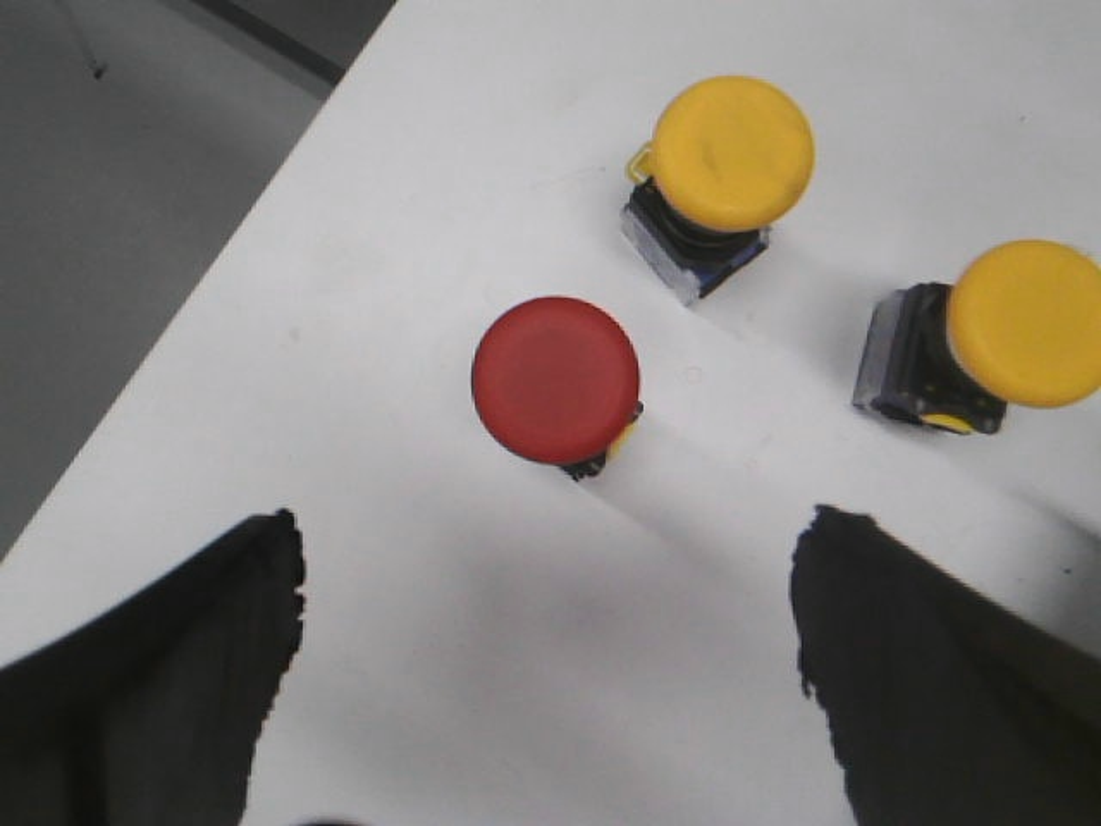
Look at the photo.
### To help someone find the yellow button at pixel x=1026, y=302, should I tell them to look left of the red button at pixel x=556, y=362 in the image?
no

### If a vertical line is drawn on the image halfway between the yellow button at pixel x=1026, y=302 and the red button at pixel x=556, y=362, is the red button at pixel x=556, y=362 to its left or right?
left

